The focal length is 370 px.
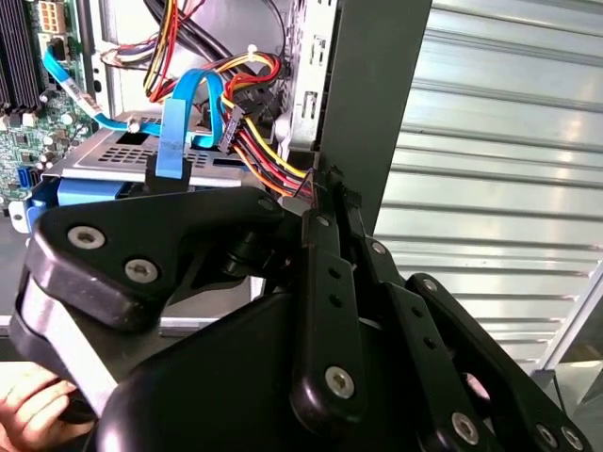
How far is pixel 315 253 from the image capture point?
9.8 cm

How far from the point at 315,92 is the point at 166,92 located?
0.452 feet

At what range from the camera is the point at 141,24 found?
27.9 centimetres

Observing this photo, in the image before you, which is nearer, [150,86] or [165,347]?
[165,347]

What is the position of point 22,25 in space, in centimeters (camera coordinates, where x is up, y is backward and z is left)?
(13.8, -25.8, 19.4)

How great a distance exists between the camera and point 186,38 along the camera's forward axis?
0.240 meters

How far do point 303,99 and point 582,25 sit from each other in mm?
323

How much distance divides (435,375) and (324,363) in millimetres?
26

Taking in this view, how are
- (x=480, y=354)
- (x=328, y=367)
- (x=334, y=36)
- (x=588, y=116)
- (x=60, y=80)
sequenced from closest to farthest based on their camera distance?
1. (x=328, y=367)
2. (x=480, y=354)
3. (x=334, y=36)
4. (x=60, y=80)
5. (x=588, y=116)

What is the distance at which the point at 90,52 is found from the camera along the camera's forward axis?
0.919ft

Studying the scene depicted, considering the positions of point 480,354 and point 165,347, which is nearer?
point 165,347

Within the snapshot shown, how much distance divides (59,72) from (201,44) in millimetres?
93

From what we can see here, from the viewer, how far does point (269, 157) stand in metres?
0.166

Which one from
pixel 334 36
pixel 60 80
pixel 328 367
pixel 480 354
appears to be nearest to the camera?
pixel 328 367

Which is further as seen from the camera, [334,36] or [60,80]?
[60,80]

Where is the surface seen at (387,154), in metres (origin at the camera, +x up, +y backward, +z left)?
(0.032, -0.174, -0.041)

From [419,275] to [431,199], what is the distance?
298mm

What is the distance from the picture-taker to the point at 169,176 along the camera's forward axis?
12.0cm

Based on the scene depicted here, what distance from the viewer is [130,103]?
306 millimetres

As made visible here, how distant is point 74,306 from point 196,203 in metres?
0.039

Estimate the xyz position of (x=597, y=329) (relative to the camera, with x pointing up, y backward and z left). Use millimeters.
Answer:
(-155, -545, -440)

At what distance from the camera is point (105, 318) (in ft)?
0.221

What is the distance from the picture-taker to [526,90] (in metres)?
0.350
